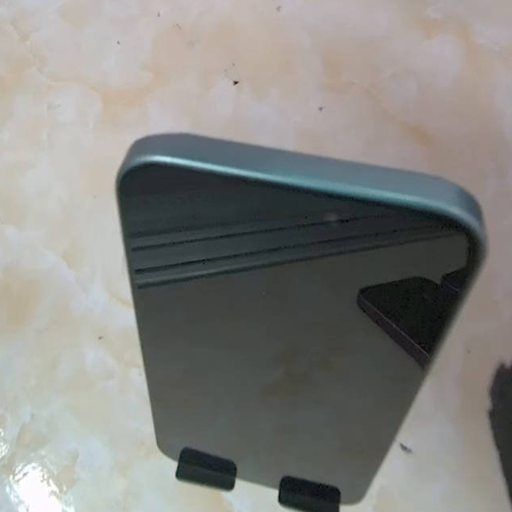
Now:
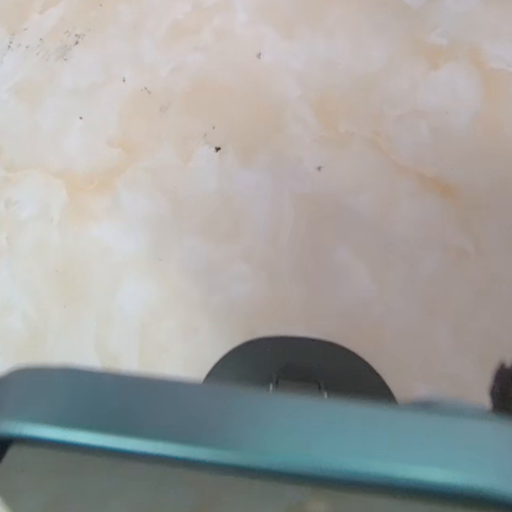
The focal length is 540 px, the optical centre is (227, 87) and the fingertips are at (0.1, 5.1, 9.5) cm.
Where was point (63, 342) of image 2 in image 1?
[92, 224]
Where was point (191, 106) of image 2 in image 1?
[216, 45]
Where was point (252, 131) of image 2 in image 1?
[267, 71]
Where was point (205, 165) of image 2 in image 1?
[223, 94]
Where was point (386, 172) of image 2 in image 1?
[376, 118]
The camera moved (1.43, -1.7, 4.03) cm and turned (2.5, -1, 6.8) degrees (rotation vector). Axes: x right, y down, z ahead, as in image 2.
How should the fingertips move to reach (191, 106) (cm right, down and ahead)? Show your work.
Same point in image 1: (216, 45)
Lens distortion: small, but non-square pixels can throw off triangulation
Depth ≈ 25.9 cm
Right of the camera = (x - centre x) · depth / focal length = (191 - 227) · 25.9 / 540 = -1.7 cm
Down from the camera = (y - centre y) · depth / focal length = (106 - 87) · 25.9 / 540 = 0.9 cm
Offset = (right, down, depth) - fingertips = (-1.7, 0.9, 25.9) - (0.1, 5.1, 9.5) = (-1.8, -4.2, 16.4) cm
Between the fingers? no
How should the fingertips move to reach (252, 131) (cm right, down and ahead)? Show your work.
Same point in image 1: (267, 71)
Lens distortion: small, but non-square pixels can throw off triangulation
Depth ≈ 25.0 cm
Right of the camera = (x - centre x) · depth / focal length = (252 - 227) · 25.0 / 540 = 1.2 cm
Down from the camera = (y - centre y) · depth / focal length = (131 - 87) · 25.0 / 540 = 2.0 cm
Offset = (right, down, depth) - fingertips = (1.2, 2.0, 25.0) - (0.1, 5.1, 9.5) = (1.1, -3.1, 15.5) cm
Between the fingers? no
